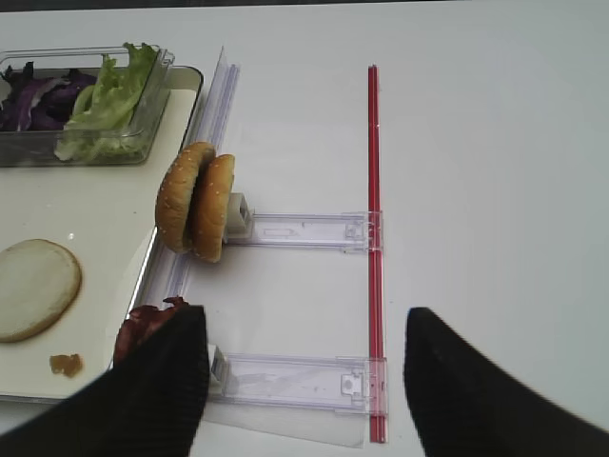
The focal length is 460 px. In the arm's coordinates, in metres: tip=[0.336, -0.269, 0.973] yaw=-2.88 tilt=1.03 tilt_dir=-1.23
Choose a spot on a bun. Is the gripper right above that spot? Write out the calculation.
Bun: pixel (174, 195)
Going straight down, the gripper lands: below the image
Offset right in the image ≈ -0.110 m
Offset up in the image ≈ 0.163 m
Image right, in the arm's axes = (cos(yaw), sin(yaw)) = (cos(-2.88), sin(-2.88)) = (-0.966, -0.259)
Image up, in the arm's axes = (-sin(yaw), cos(yaw)) = (0.259, -0.966)
Move = offset right × image right + offset up × image up = -0.110 × (-0.966, -0.259) + 0.163 × (0.259, -0.966) = (0.148, -0.129) m
Target = tip + move = (0.336, -0.269) + (0.148, -0.129) = (0.484, -0.398) m
Distance to move = √(0.148² + (-0.129)²) = 0.196 m
Lined up (within 0.02 m)? 0.196 ≥ 0.02, so no
